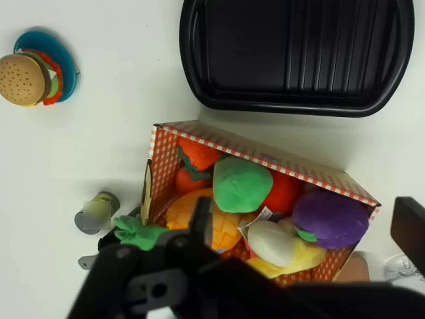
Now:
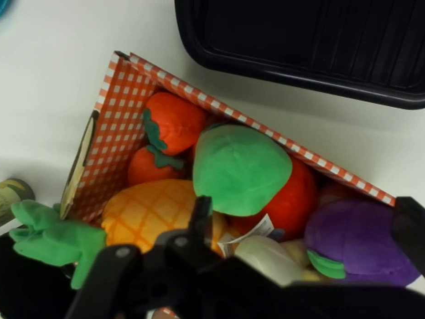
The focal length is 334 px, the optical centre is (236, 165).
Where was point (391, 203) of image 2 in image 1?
[341, 192]
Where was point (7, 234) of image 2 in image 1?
[113, 234]
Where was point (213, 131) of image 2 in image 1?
[221, 163]
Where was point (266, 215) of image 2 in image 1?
[265, 206]
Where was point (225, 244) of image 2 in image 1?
[243, 227]
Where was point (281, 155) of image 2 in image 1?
[263, 176]
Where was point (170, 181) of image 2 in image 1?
[202, 191]
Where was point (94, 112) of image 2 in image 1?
[148, 160]
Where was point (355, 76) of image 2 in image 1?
[320, 95]
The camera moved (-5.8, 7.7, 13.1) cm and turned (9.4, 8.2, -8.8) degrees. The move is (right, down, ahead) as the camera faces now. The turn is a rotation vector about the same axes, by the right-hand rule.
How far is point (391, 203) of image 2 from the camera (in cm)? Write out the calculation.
In image 1: (341, 192)
Lens distortion: small
Without the rotation = (341, 192) rotated by (-9.4, -8.2, 8.8) degrees = (283, 259)
Disparity in x = 283 - 391 = -108 px
Pixels from centre = 283 - 236 = 47 px
Depth = (focal length * move right - pixels from centre * move ahead) / disparity = (334 * (-5.8) - 47 * 13.1) / (-108) = (-1937.2 - 615.7) / (-108) = -2552.9 / (-108) = 23.6 cm
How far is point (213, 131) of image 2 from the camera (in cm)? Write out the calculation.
In image 1: (221, 163)
Lens distortion: small
Without the rotation = (221, 163) rotated by (-9.4, -8.2, 8.8) degrees = (168, 212)
Disparity in y = 212 - 131 = 81 px
Pixels from centre = 212 - 165 = 47 px
Depth = (focal length * move down - pixels from centre * move ahead) / disparity = (334 * 7.7 - 47 * 13.1) / 81 = (2571.8 - 615.7) / 81 = 1956.1 / 81 = 24.1 cm
